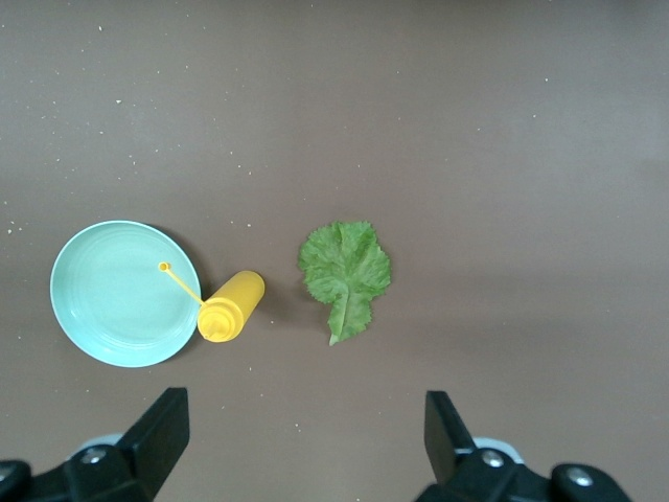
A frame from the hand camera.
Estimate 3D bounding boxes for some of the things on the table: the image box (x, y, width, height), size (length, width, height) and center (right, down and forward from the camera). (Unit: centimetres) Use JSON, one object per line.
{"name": "yellow squeeze bottle", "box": [198, 271, 66, 71], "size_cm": [4.6, 4.3, 15.7], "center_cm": [-11.1, 5.6, 47.3]}
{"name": "green leaf", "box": [298, 222, 93, 123], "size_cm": [15.1, 11.0, 2.4], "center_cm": [2.0, 3.8, 53.6]}

